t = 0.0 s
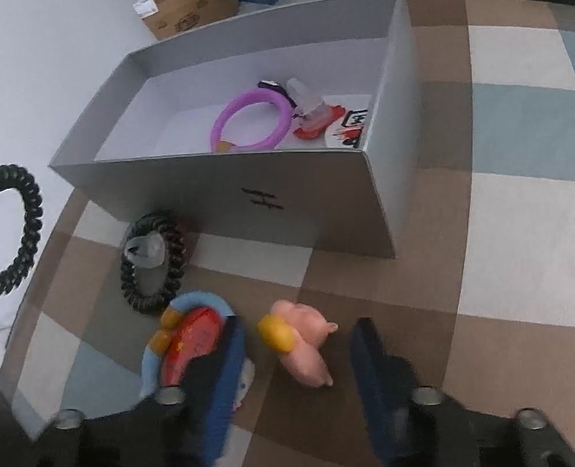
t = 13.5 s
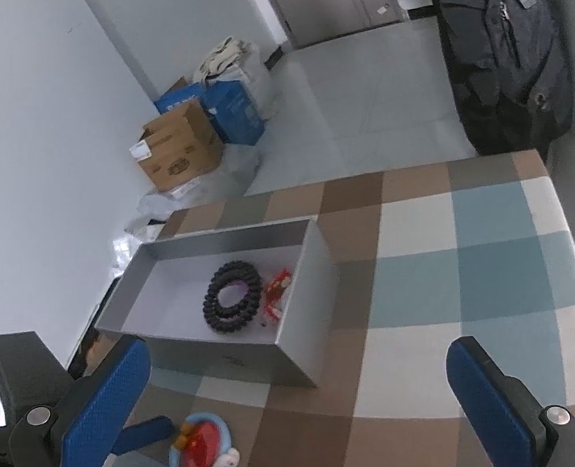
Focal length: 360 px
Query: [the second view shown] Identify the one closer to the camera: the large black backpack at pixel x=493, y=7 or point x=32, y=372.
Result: Looks like point x=32, y=372.
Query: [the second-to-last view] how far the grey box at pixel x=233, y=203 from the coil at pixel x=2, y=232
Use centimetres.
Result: Estimated: 95.4 cm.
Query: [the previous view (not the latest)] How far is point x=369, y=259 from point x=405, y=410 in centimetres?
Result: I get 7.2 cm.
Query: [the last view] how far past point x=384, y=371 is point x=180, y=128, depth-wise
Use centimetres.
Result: 89.8 cm.
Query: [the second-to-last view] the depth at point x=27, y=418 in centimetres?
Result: Its depth is about 16.9 cm.
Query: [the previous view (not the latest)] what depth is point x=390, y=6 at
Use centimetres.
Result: Approximately 12.5 cm.
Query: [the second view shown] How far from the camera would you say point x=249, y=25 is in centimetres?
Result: It's about 203.8 cm away.
